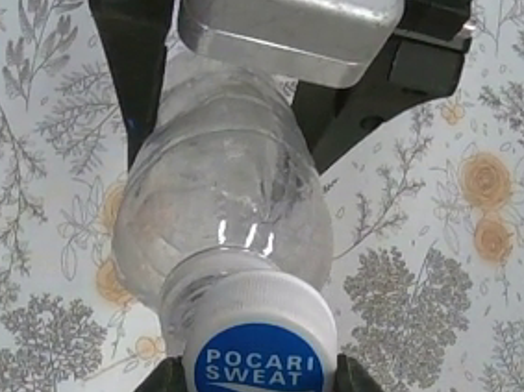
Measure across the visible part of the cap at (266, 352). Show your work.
Actual span ≈ 2.8 cm
Edges: (184, 352), (336, 352)
Span in the image = 336 - 184 = 152 px
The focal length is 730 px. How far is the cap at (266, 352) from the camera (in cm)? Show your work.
Distance from the camera = focal length * actual span / span in the image = 730 * 2.8 / 152 = 13.4 cm
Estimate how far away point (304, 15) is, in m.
0.137
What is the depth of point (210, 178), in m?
0.174
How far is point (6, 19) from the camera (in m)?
0.422
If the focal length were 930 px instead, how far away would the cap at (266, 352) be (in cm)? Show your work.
Distance from the camera = focal length * actual span / span in the image = 930 * 2.8 / 152 = 17.1 cm
